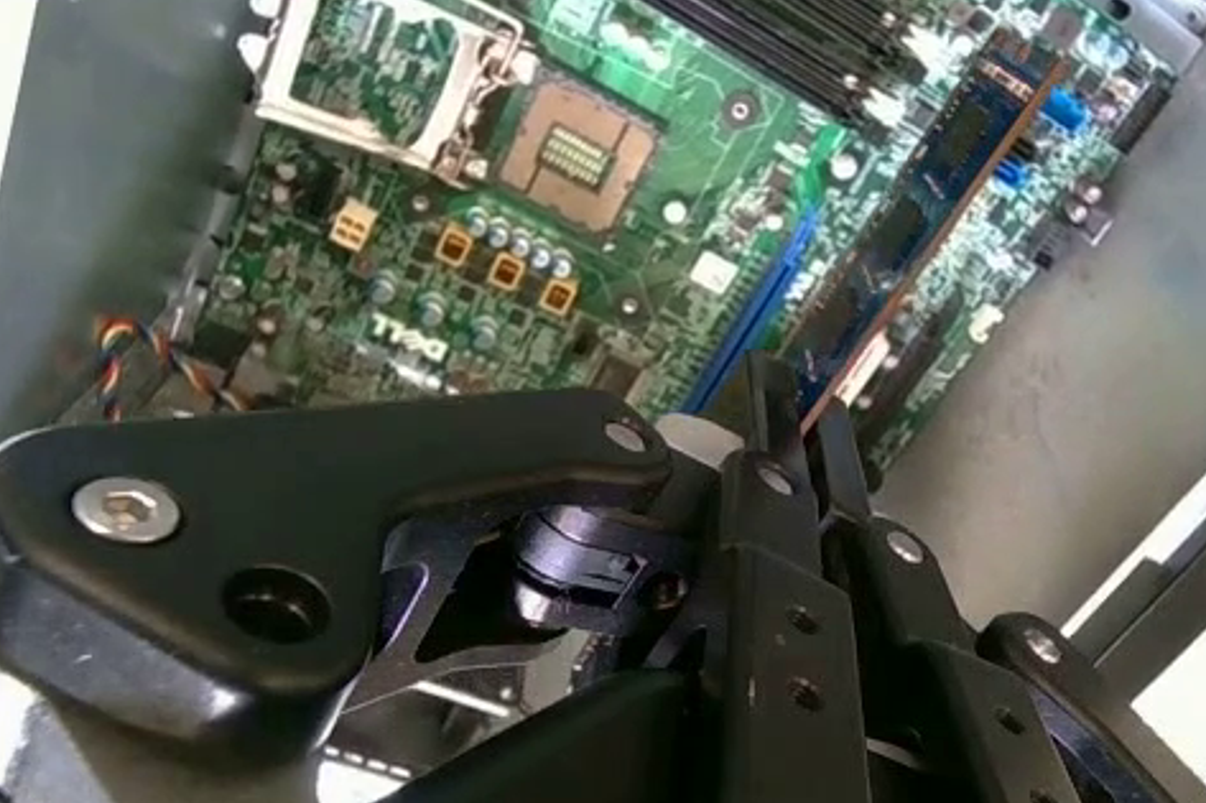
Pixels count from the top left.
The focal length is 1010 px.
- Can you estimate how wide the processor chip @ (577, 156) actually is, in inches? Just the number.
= 1.5
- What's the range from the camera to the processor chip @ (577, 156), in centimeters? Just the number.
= 31.8
